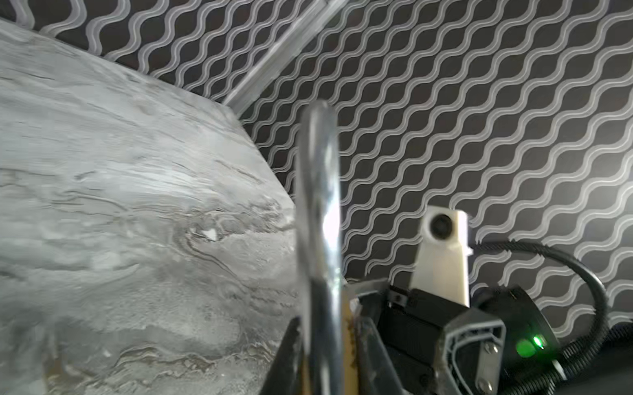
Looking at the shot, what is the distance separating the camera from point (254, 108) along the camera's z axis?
2.493 ft

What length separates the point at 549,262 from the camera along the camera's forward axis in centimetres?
51.7

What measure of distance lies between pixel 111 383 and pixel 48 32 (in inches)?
17.75

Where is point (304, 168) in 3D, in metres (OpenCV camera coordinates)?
(-0.003, -0.007, 0.068)

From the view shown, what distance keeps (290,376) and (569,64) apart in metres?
0.71

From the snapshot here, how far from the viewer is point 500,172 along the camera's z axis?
539 mm

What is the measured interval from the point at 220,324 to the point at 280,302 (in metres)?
0.11

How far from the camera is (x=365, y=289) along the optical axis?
8.47 inches

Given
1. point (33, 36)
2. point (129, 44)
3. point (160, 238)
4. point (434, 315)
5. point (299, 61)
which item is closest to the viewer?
point (434, 315)

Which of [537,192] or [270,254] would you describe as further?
[537,192]

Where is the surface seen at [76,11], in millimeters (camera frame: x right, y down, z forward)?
(-339, -248, 396)

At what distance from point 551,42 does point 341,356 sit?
700 millimetres

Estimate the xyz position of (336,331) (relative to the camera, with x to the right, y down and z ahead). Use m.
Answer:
(0.005, 0.032, 0.073)

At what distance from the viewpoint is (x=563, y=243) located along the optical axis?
509 millimetres

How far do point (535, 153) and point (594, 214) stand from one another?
0.15 meters

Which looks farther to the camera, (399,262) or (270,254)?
(399,262)

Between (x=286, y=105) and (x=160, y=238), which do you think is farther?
(x=286, y=105)

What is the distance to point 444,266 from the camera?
9.23 inches

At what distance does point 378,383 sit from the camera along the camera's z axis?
6.3 centimetres

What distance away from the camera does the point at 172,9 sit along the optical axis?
0.47 meters

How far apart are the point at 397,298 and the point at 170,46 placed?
0.57m

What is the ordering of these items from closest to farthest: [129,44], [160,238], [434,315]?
1. [434,315]
2. [160,238]
3. [129,44]

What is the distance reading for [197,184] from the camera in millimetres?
422
